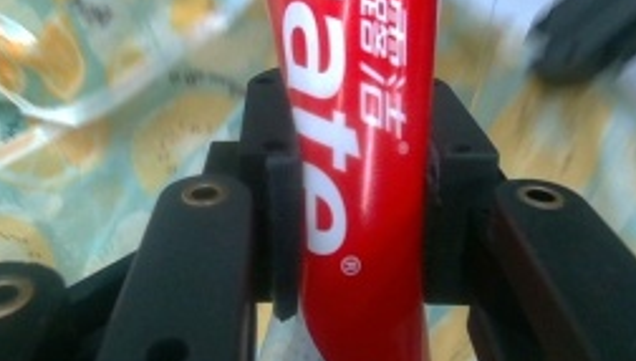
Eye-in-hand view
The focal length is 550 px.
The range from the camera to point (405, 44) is 8.0cm.
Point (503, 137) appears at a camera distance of 25.0cm.
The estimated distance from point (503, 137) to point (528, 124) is 1.5cm.
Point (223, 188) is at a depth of 8.3cm.
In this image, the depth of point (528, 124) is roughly 25.5cm.
